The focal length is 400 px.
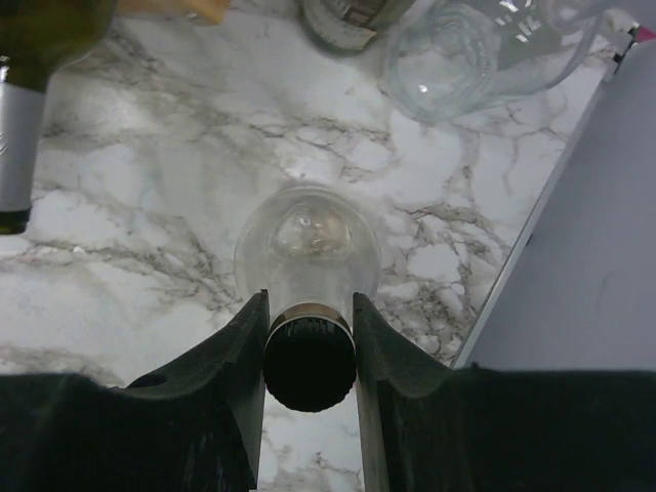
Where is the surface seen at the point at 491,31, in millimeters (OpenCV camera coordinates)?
(147, -200, 365)

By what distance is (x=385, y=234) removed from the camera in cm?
38.8

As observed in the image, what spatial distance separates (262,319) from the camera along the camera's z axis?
12.6cm

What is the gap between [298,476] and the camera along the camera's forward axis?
421 mm

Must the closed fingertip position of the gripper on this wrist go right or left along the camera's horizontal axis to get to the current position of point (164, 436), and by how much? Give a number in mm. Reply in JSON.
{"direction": "left", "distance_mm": 18}

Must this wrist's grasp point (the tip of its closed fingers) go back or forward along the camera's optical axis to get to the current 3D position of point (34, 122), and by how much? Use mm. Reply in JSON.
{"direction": "forward", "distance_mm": 35}

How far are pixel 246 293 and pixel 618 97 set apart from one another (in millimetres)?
441

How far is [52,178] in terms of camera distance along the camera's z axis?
32.6 centimetres

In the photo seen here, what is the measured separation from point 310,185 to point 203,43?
145 millimetres

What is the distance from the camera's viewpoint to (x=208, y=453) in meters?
0.073

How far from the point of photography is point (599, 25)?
1.291 ft

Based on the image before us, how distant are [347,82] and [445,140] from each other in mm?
107

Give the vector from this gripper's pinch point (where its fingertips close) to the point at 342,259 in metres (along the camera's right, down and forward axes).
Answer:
(0.017, -0.009, 0.229)

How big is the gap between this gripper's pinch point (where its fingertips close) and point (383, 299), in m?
0.260

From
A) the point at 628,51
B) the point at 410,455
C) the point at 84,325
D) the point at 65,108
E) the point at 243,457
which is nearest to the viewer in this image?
the point at 410,455

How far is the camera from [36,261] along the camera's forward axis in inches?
13.21

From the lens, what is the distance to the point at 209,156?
1.134ft

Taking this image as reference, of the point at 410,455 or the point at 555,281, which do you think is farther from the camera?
the point at 555,281

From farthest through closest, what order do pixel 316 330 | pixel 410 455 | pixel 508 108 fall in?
pixel 508 108 → pixel 316 330 → pixel 410 455

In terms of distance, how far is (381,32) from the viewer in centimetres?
28.8

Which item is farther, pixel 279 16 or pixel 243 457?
pixel 279 16

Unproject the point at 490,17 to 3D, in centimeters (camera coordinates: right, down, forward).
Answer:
(14.4, -20.8, 35.8)

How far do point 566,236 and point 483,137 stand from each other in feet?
0.466

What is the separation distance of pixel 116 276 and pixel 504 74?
0.402 metres

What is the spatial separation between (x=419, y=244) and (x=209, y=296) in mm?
206

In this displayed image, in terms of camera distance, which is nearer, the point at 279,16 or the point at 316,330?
the point at 316,330

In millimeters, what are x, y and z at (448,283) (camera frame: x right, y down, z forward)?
(120, 35, 410)
